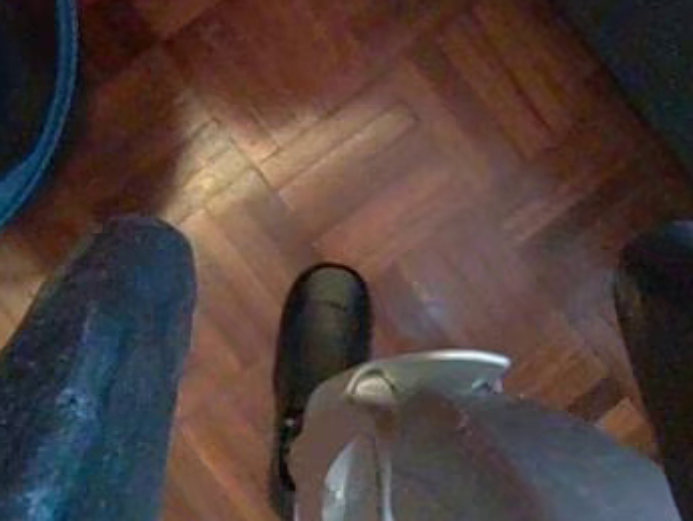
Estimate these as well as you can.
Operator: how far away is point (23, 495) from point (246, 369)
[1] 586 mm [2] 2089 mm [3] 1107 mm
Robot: [1] 586 mm
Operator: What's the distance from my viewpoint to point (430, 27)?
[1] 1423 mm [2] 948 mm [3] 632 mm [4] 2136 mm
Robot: [3] 632 mm
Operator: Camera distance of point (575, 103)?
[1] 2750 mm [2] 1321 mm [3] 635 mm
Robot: [3] 635 mm
